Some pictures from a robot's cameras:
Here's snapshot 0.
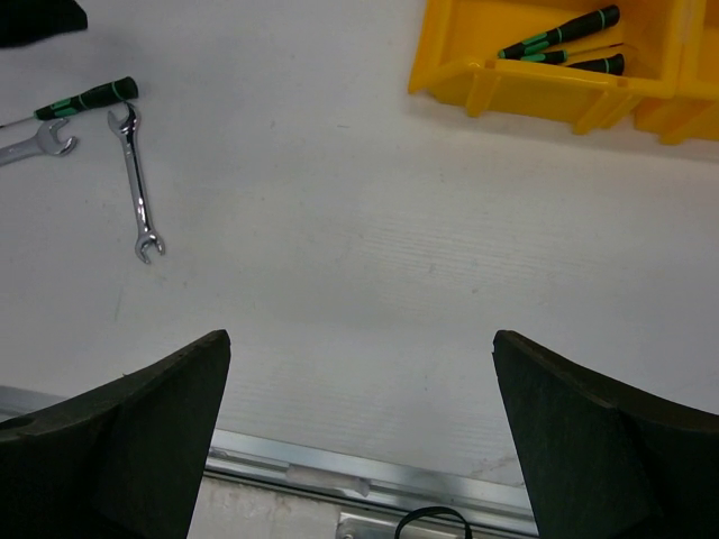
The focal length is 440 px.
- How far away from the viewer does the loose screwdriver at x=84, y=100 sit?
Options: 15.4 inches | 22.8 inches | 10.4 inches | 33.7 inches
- 15.4 inches
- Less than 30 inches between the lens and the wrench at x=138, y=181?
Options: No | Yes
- Yes
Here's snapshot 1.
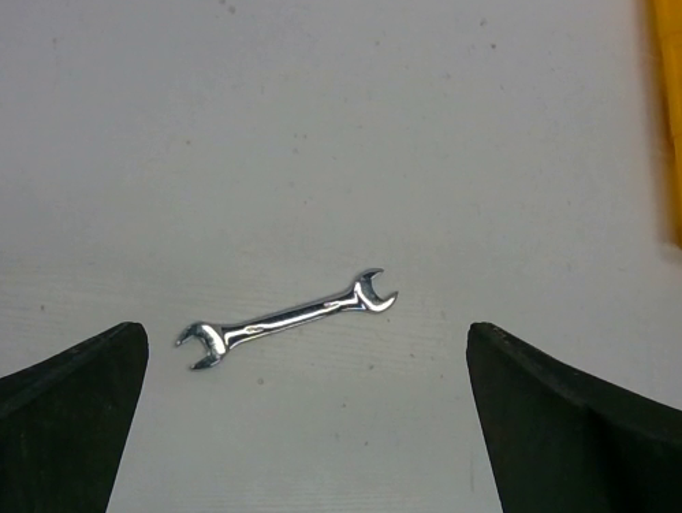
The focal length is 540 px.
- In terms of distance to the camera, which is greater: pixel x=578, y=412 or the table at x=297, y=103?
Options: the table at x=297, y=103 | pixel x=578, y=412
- the table at x=297, y=103
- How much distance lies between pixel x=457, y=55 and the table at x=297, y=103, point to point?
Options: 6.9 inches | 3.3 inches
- 6.9 inches
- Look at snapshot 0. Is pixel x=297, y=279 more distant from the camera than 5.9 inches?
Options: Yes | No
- Yes
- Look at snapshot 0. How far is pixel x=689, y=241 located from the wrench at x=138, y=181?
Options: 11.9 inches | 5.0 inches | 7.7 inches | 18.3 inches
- 18.3 inches
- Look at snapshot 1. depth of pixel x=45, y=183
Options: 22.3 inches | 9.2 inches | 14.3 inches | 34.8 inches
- 14.3 inches
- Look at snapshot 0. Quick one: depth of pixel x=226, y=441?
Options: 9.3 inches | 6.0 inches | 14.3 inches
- 14.3 inches
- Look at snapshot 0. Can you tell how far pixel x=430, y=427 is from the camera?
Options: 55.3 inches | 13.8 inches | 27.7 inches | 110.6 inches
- 13.8 inches
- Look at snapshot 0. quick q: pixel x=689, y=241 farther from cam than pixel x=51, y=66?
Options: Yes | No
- No
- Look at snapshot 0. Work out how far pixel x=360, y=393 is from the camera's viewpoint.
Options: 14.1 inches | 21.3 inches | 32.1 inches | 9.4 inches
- 14.1 inches
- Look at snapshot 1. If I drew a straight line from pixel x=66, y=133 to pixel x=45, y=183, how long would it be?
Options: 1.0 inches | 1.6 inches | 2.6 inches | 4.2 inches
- 1.6 inches
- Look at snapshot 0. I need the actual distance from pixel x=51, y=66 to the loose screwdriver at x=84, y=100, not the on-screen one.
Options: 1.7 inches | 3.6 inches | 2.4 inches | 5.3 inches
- 2.4 inches
